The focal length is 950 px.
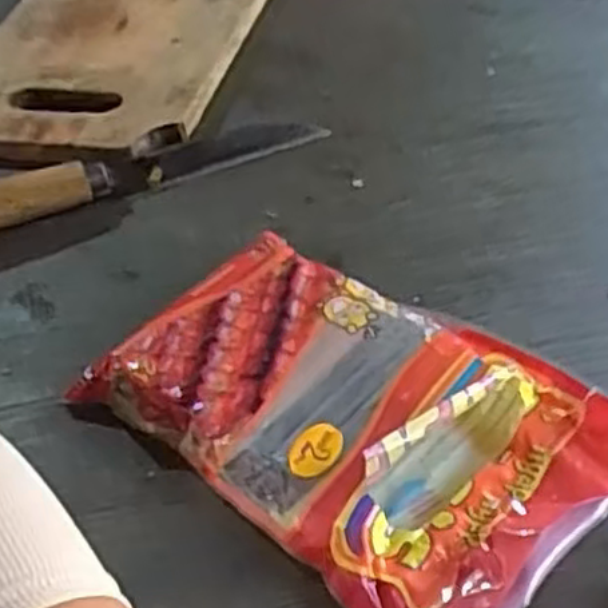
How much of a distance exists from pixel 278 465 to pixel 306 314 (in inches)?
3.42

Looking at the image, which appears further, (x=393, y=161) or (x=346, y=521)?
(x=393, y=161)

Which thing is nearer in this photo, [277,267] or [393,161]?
[277,267]

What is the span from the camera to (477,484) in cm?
39.9

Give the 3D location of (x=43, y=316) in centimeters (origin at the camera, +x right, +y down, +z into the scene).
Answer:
(-14.0, 0.8, 52.6)

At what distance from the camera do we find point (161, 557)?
40.7 centimetres

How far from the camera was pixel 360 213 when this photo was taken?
0.563 metres

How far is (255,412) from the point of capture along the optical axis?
1.388 ft

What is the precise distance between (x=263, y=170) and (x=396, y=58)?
0.598ft

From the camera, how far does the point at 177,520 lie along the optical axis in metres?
0.419

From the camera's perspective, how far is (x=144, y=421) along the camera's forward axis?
1.467 ft

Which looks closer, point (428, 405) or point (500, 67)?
point (428, 405)

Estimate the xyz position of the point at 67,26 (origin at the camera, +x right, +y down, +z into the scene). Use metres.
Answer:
(-0.168, -0.196, 0.729)

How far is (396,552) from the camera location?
1.242 ft

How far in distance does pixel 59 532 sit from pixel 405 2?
503mm

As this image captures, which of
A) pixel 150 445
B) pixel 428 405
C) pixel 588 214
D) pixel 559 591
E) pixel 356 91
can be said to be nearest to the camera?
pixel 559 591

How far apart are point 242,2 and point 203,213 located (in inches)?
8.56

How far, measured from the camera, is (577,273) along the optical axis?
50.5 centimetres

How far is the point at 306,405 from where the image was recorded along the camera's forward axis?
42.9 cm

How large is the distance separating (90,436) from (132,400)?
3.0 centimetres

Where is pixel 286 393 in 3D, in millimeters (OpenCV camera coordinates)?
(-8, 41, 432)

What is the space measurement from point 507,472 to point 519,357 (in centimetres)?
5.9

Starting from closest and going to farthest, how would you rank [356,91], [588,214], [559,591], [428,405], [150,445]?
1. [559,591]
2. [428,405]
3. [150,445]
4. [588,214]
5. [356,91]
